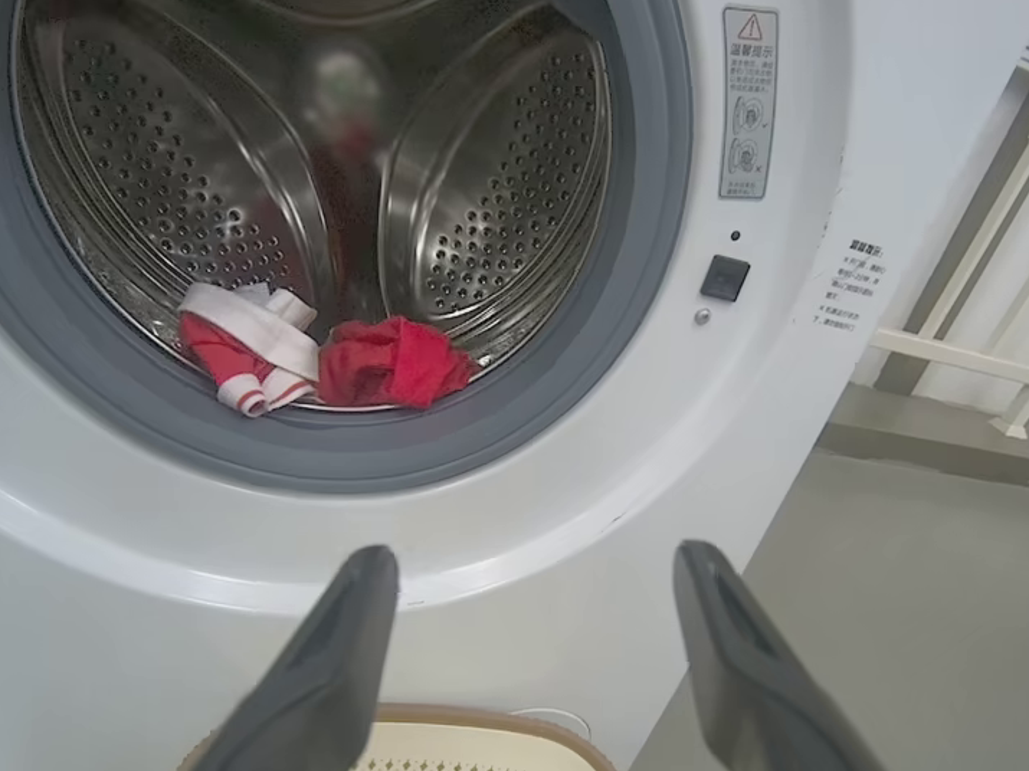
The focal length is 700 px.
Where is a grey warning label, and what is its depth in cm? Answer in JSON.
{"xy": [746, 101], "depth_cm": 31.8}
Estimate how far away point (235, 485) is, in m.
0.39
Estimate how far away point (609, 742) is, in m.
0.56
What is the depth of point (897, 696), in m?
0.82
